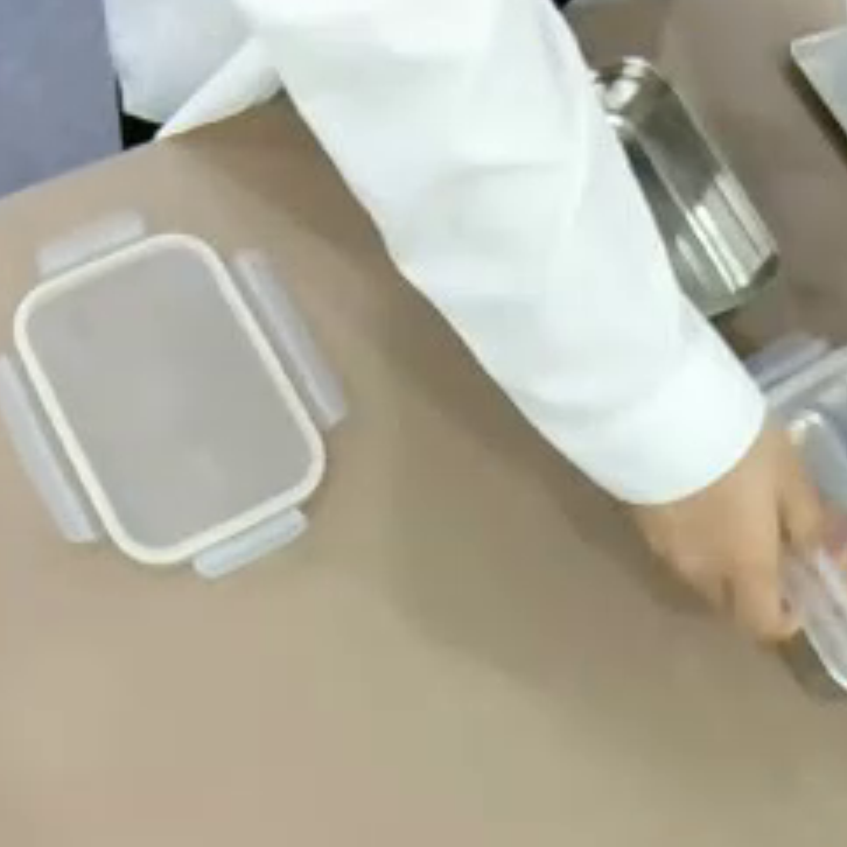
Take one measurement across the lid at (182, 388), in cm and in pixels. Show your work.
Real span ≈ 13.2 cm
Edges: (64, 448), (270, 344)
Span in the image = √((270 - 64)² + (448 - 344)²) = 231 px
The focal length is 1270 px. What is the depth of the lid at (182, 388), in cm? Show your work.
Depth = focal length × real span / span in the image = 1270 × 13.2 / 231 = 72.6 cm
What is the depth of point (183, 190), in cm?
74.1
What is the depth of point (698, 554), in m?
0.62
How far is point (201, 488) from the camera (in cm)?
68.9
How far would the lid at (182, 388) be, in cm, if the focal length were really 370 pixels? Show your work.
Depth = focal length × real span / span in the image = 370 × 13.2 / 231 = 21.1 cm
